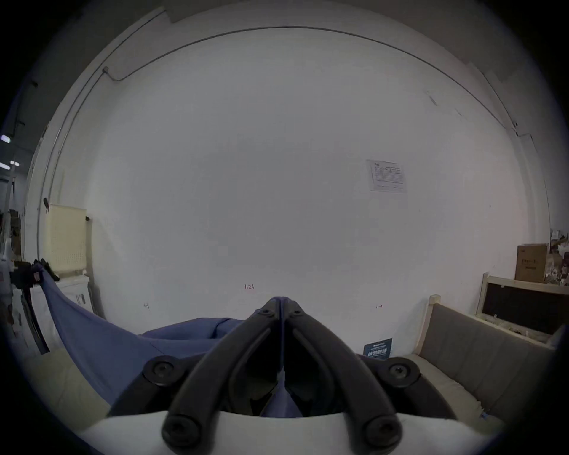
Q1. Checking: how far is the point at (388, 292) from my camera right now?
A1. approximately 684mm

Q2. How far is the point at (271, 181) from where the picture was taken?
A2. approximately 719mm

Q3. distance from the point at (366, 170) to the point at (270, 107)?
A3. approximately 596mm

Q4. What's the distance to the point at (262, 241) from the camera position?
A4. approximately 702mm

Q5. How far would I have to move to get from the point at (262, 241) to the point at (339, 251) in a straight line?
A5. approximately 335mm

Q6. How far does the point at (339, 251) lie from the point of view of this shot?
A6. approximately 700mm

